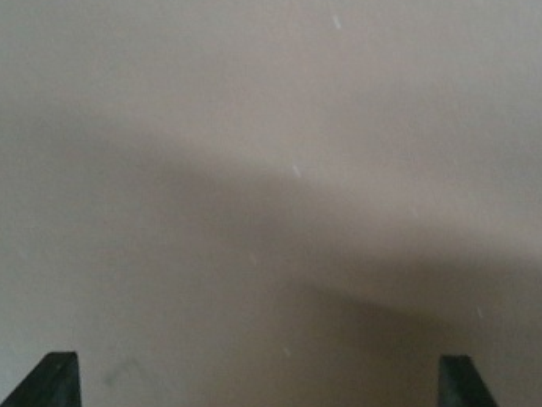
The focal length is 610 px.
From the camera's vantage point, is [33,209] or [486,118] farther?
[33,209]

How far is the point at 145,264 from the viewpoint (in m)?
0.253

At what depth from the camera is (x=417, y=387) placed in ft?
0.869

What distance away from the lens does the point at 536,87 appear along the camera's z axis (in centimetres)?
20.9

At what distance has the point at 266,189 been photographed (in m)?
0.234

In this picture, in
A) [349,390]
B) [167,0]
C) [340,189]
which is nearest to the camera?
[167,0]

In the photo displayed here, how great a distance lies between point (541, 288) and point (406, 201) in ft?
0.219

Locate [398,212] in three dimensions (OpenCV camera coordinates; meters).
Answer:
(0.049, 0.003, 0.233)

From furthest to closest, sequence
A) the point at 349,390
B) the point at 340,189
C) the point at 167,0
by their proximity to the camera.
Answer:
the point at 349,390
the point at 340,189
the point at 167,0

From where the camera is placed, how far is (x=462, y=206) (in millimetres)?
230

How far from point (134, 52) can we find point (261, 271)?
0.098m

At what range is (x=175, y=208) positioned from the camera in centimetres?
24.1

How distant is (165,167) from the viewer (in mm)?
235

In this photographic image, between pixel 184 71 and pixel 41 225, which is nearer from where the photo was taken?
pixel 184 71

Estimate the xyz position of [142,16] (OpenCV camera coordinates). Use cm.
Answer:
(-4.5, -6.6, 21.2)

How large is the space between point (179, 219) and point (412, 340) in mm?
108

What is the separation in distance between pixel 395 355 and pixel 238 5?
0.156m

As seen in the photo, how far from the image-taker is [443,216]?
0.761 feet

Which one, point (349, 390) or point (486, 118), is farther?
point (349, 390)

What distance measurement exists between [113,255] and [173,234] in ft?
0.089

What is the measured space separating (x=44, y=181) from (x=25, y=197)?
0.011m

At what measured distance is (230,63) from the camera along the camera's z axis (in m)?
0.216

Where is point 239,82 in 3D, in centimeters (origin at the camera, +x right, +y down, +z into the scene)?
(-1.1, -4.4, 21.9)
